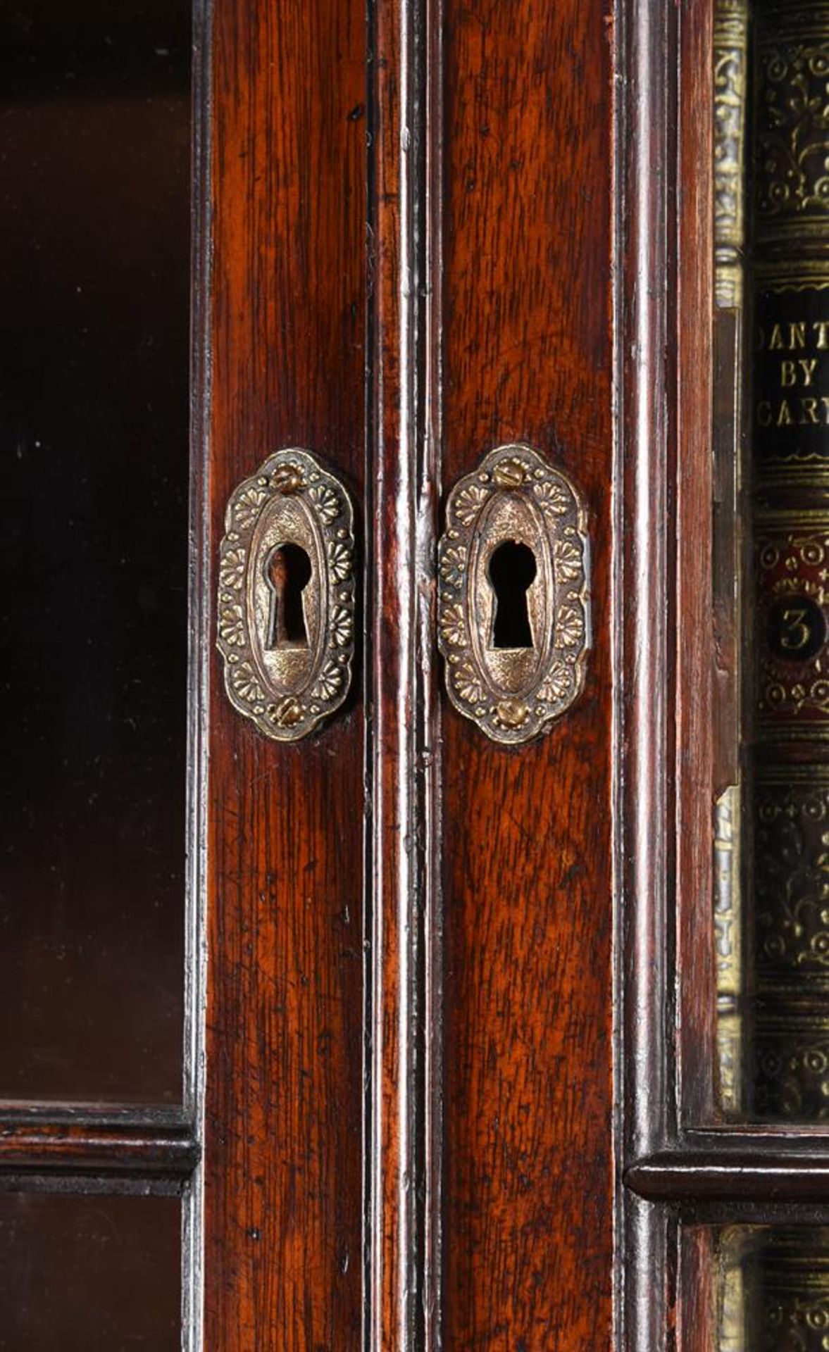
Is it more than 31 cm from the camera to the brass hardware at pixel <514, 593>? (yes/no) yes
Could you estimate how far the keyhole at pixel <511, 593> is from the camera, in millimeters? about 556 mm
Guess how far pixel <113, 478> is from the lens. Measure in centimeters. about 60.3 cm
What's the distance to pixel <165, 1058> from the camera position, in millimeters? about 585 mm
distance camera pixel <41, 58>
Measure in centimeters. about 61.2 cm
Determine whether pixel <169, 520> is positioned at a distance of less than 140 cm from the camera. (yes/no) yes
